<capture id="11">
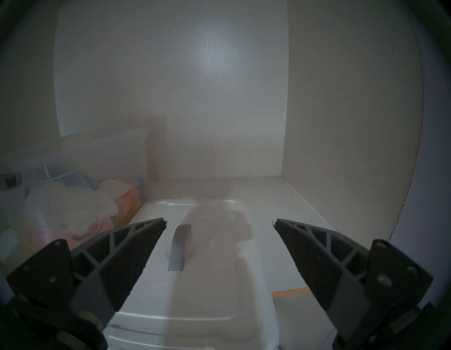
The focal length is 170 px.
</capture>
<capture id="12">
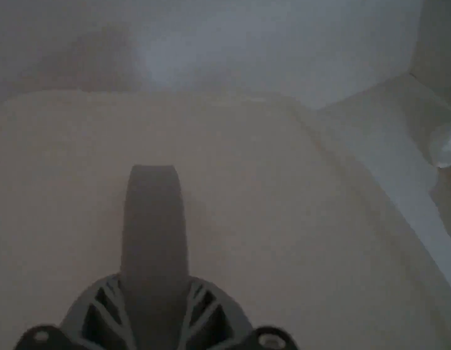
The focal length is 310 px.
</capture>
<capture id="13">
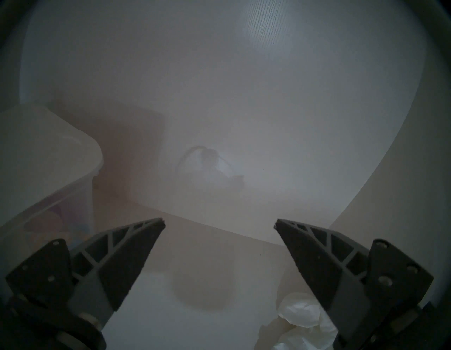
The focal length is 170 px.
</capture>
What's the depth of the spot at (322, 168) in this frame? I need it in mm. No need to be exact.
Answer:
363
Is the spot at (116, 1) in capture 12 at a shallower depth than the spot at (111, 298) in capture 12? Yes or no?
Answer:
No.
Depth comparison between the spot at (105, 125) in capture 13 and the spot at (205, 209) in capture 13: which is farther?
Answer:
spot at (205, 209) in capture 13
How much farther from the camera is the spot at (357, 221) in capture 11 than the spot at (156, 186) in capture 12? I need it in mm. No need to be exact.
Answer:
181
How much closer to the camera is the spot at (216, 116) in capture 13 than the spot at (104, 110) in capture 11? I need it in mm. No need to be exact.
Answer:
290
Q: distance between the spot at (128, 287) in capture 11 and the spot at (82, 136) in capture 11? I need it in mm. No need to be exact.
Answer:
823
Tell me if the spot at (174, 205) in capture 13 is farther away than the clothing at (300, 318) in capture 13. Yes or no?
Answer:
Yes.
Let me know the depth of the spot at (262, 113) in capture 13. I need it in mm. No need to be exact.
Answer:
320
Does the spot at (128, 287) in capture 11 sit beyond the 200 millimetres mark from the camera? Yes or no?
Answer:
No.
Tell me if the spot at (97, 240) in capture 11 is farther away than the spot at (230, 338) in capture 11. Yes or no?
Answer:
No.
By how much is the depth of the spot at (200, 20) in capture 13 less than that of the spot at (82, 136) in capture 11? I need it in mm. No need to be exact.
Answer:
398
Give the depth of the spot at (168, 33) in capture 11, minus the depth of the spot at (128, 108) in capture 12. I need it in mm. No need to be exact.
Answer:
279
